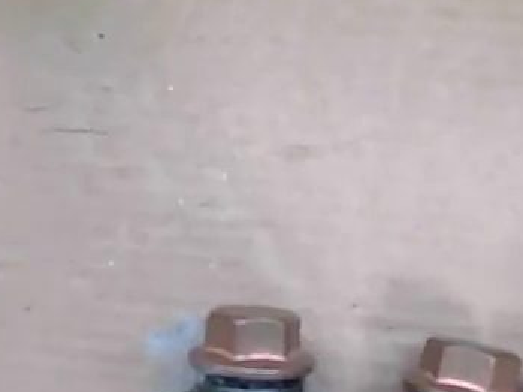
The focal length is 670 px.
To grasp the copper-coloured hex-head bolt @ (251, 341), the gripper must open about 1.6 cm.
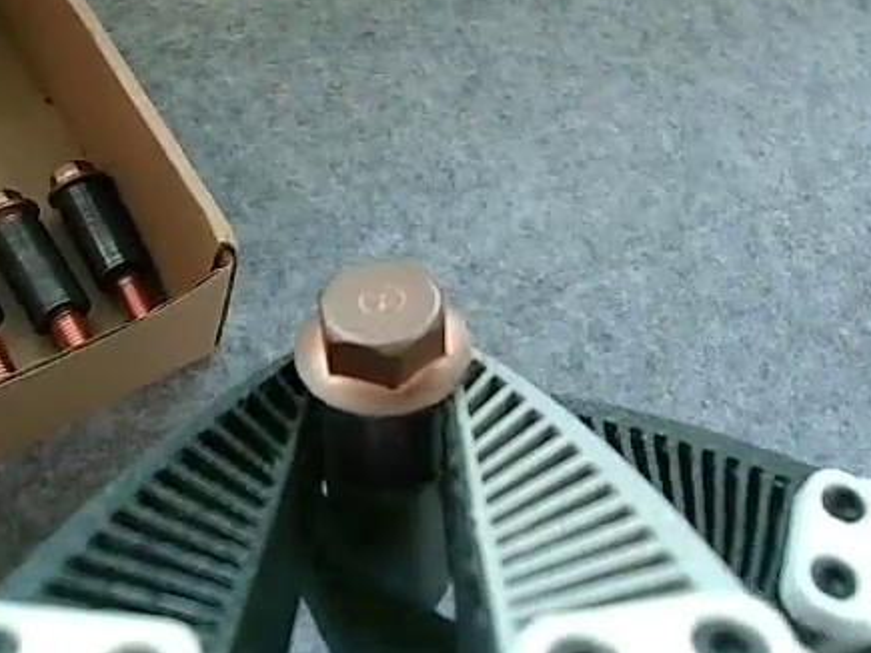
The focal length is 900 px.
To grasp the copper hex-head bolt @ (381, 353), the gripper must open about 2.0 cm.
